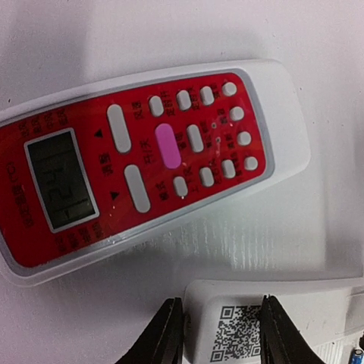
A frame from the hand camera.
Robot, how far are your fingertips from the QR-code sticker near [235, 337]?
I'd put it at 0.013 m.
